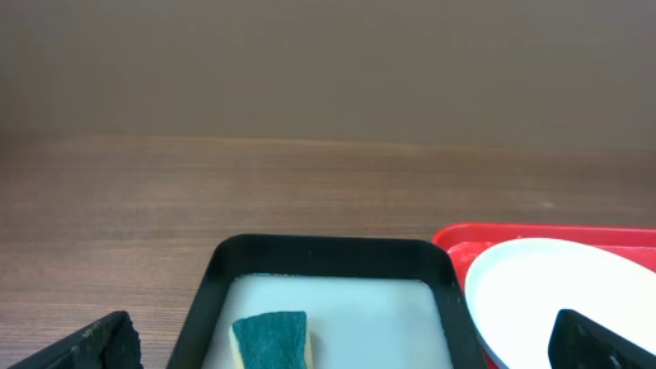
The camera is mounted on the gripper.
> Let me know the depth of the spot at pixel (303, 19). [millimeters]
The depth is 539 millimeters.
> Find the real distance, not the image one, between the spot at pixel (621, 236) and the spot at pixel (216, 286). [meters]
The distance is about 0.391 meters.
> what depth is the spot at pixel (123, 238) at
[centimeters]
Around 40.8 centimeters.
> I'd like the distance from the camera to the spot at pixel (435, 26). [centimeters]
It's roughly 53.6 centimeters from the lens.
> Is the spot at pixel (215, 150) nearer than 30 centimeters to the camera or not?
No
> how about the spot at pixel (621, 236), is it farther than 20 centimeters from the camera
Yes
